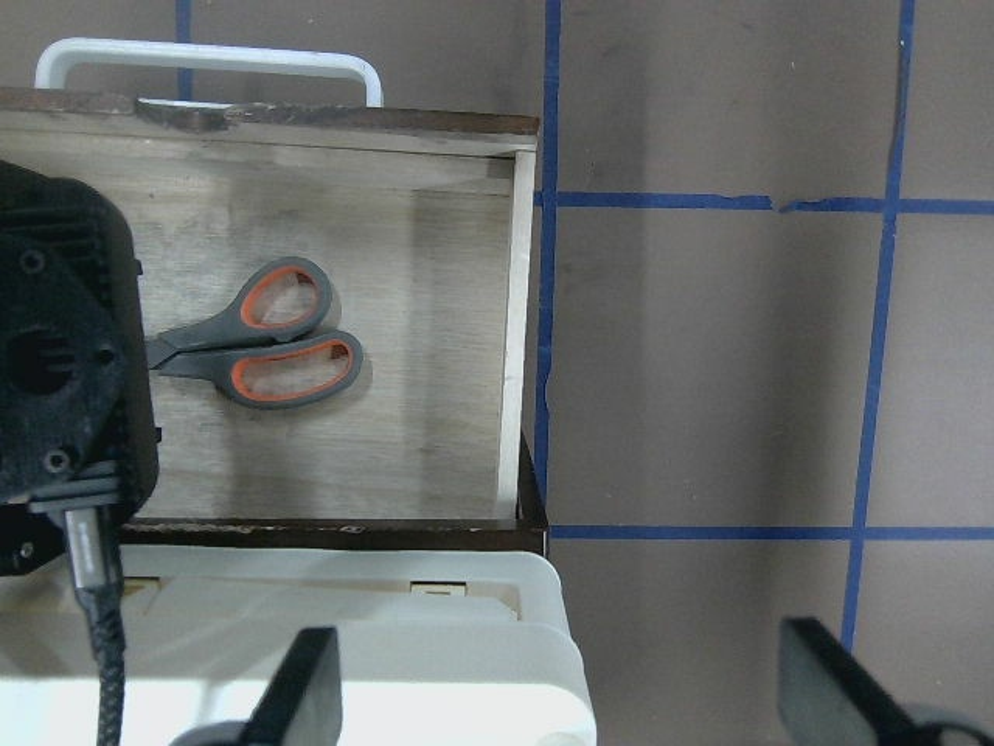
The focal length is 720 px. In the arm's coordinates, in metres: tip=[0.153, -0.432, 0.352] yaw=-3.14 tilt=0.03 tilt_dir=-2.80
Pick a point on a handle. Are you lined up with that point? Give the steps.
Handle: pixel (281, 376)
Going straight down, the gripper lands at: (517, 458)
Offset right in the image ≈ -0.124 m
Offset up in the image ≈ 0.038 m
Image right, in the arm's axes = (cos(yaw), sin(yaw)) = (cos(-3.14), sin(-3.14)) = (-1.000, -0.002)
Image up, in the arm's axes = (-sin(yaw), cos(yaw)) = (0.002, -1.000)
Move = offset right * image right + offset up * image up = -0.124 * (-1.000, -0.002) + 0.038 * (0.002, -1.000) = (0.124, -0.038) m
Target = tip + move = (0.153, -0.432) + (0.124, -0.038) = (0.277, -0.470) m
Distance to move = sqrt(0.124^2 + (-0.038)^2) = 0.130 m
Lined up (within 0.02 m)? 0.130 >= 0.02, so no
